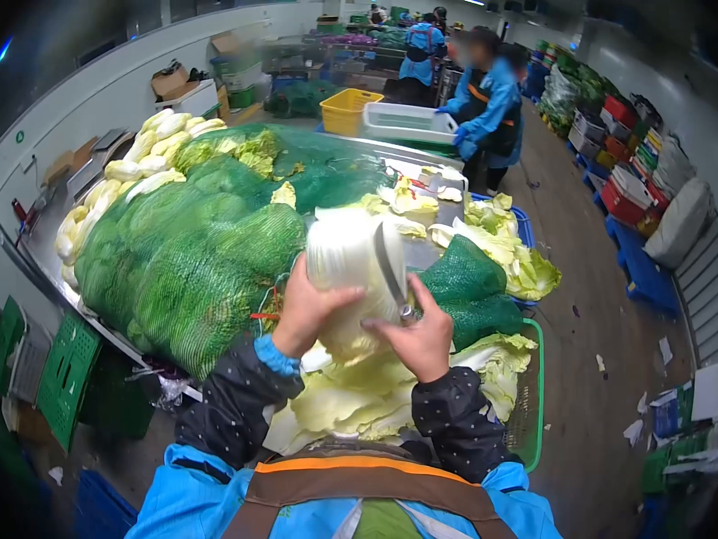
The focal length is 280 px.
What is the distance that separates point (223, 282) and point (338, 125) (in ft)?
8.769

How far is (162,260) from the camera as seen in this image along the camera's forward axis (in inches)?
16.50

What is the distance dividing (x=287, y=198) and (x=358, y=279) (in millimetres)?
639

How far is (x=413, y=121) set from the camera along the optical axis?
5.391 ft

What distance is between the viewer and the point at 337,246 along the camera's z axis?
29.2 cm

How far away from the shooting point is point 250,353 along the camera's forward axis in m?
0.277

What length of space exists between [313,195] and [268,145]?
0.326 m

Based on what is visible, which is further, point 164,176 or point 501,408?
point 501,408

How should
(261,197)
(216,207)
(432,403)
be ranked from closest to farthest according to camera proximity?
(432,403), (216,207), (261,197)

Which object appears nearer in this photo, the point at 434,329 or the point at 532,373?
the point at 434,329

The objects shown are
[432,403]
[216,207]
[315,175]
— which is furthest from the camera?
[315,175]

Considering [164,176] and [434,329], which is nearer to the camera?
[434,329]

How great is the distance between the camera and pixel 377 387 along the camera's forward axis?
1.675 ft

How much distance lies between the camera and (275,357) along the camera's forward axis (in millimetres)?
288

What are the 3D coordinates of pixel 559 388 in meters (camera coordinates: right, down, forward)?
(1.260, 0.765, 1.287)

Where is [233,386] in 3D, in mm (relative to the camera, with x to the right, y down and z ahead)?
(-145, 135, 275)

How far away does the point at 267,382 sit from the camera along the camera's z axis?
268mm

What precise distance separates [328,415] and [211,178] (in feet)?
2.695

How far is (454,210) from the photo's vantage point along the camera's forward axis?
0.924 meters

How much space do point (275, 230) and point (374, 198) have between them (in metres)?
0.424

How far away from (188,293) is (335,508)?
0.404 metres

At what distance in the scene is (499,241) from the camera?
0.841 metres

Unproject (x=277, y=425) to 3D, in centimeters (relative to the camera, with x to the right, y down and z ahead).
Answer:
(-15.0, 28.3, 42.8)
